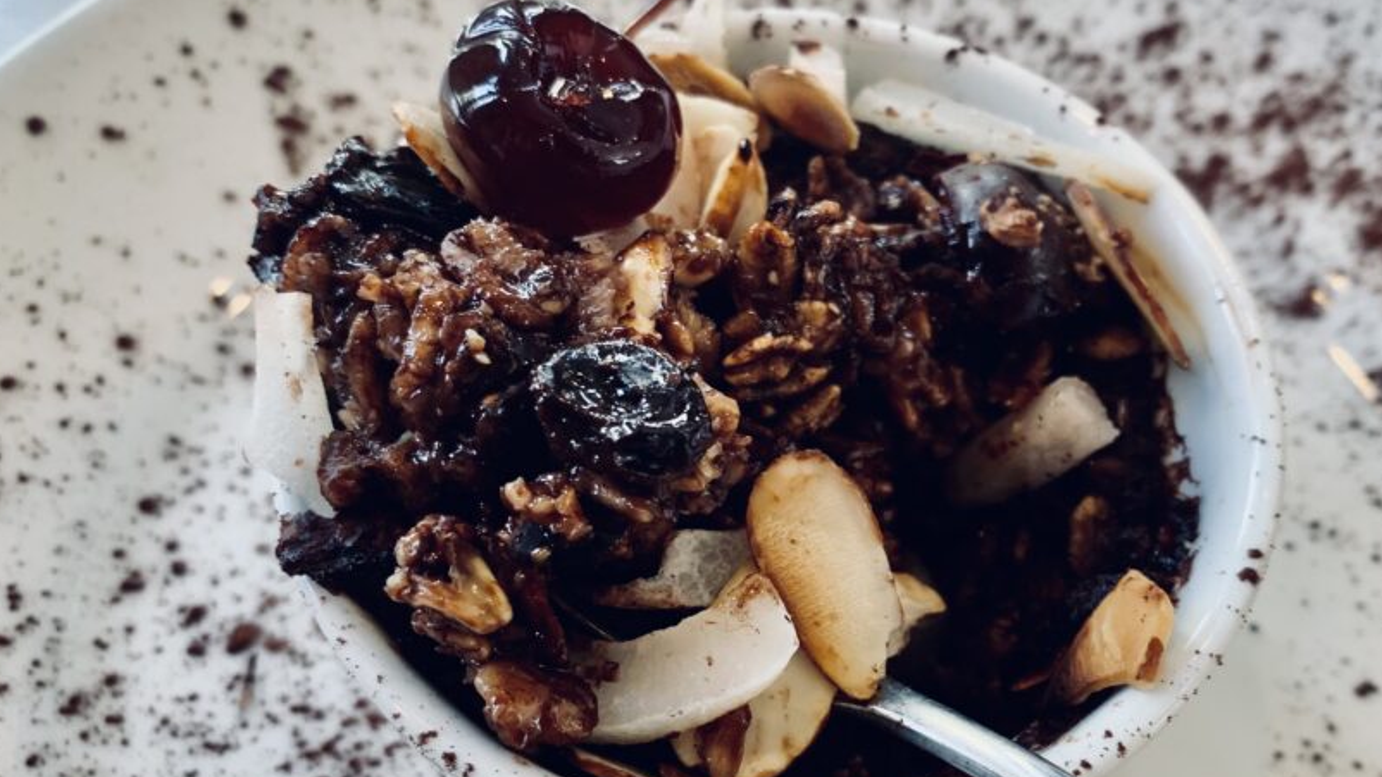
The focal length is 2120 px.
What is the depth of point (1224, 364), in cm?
19.5
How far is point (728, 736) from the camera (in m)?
0.175
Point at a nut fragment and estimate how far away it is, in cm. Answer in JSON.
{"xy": [826, 565], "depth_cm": 17.5}
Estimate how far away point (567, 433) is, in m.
0.166
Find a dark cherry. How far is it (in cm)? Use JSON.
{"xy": [559, 118], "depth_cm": 17.6}
